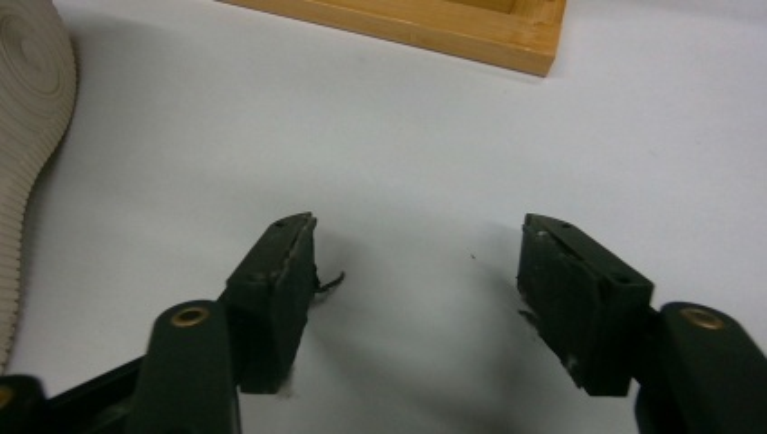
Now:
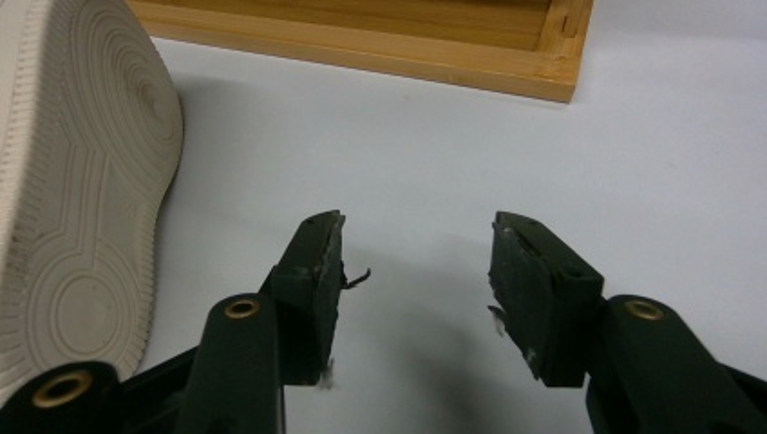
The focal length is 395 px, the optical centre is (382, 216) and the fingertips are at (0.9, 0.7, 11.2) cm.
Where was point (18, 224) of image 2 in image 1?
out of view
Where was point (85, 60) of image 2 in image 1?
out of view
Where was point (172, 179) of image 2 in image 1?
[57, 147]
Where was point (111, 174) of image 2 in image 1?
out of view
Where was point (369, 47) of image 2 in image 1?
out of view
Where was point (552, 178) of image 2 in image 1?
[527, 162]
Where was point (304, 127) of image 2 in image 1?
[236, 88]
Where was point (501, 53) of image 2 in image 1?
[473, 13]
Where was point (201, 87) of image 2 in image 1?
[104, 29]
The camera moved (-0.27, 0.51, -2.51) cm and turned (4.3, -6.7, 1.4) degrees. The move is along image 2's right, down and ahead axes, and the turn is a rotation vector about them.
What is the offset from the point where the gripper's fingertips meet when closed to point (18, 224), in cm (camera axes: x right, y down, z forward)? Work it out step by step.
Same point in image 1: out of view, so can't triangulate
Depth: about 8.8 cm
Right of the camera = (x - centre x) * depth / focal length = (18 - 382) * 8.8 / 395 = -8.1 cm
Down from the camera = (y - centre y) * depth / focal length = (224 - 216) * 8.8 / 395 = 0.2 cm
Offset = (right, down, depth) - fingertips = (-8.1, 0.2, 8.8) - (0.9, 0.7, 11.2) = (-9.0, -0.5, -2.4) cm
If I closed now, would that point be between the fingertips? no
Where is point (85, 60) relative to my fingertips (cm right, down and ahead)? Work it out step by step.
Same point in image 1: out of view, so can't triangulate
Depth: about 12.0 cm
Right of the camera = (x - centre x) * depth / focal length = (85 - 382) * 12.0 / 395 = -9.0 cm
Down from the camera = (y - centre y) * depth / focal length = (60 - 216) * 12.0 / 395 = -4.7 cm
Offset = (right, down, depth) - fingertips = (-9.0, -4.7, 12.0) - (0.9, 0.7, 11.2) = (-9.9, -5.4, 0.8) cm
If I closed now, would that point be between the fingertips? no
